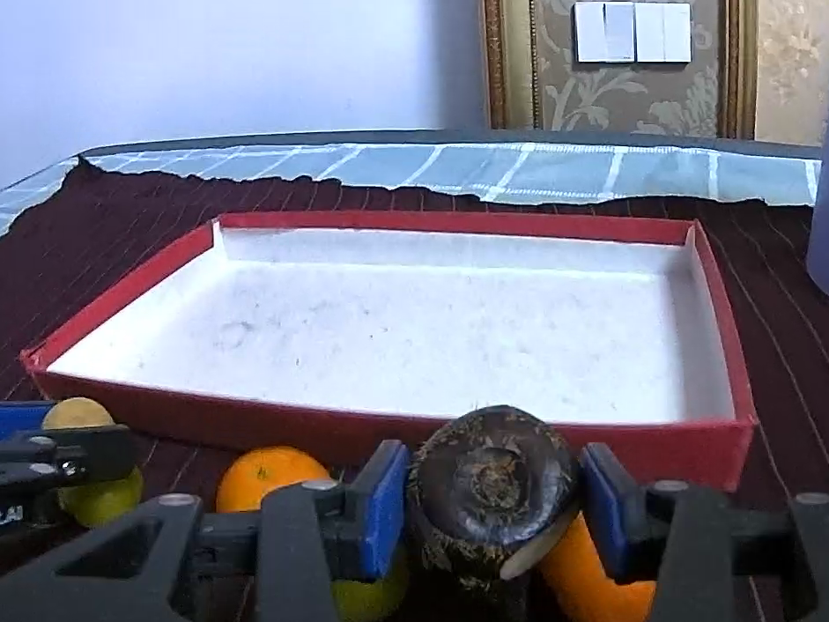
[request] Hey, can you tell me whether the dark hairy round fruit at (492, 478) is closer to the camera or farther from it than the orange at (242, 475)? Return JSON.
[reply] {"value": "closer"}
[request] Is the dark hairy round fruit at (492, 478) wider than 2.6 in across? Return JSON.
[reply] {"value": false}
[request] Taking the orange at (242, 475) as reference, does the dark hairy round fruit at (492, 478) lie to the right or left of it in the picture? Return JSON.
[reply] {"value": "right"}
